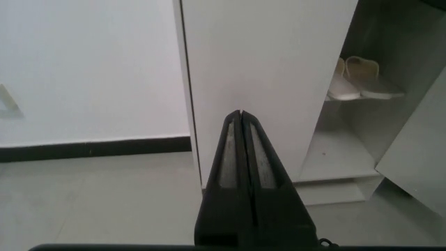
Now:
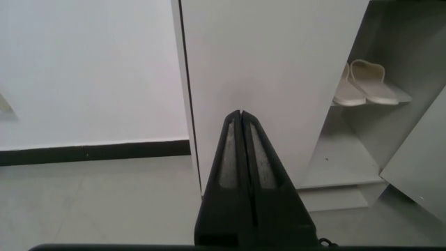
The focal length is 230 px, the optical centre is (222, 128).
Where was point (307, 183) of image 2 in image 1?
[305, 177]
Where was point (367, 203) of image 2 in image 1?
[364, 197]
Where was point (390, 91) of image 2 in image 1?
[384, 86]
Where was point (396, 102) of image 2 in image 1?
[390, 97]
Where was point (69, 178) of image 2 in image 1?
[72, 174]
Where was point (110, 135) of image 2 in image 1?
[112, 132]
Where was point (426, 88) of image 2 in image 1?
[418, 83]
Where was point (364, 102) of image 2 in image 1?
[358, 96]
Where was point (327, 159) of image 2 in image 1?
[324, 153]
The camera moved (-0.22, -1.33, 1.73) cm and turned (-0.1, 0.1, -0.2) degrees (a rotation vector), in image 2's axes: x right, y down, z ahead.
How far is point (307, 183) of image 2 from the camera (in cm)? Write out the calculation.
In image 1: (305, 177)
Lens distortion: small
Corrected for the turn = (305, 177) rotated by (0.1, -0.1, 0.2) degrees = (304, 177)
Disparity in y = 177 - 183 = -6 px, too small to triangulate
Depth by eye ≈ 56.8 cm
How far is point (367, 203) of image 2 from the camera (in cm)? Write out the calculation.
In image 1: (364, 197)
Lens distortion: small
Corrected for the turn = (364, 197) rotated by (0.1, -0.1, 0.2) degrees = (363, 197)
Disparity in y = 197 - 203 = -6 px, too small to triangulate
Depth by eye ≈ 65.5 cm
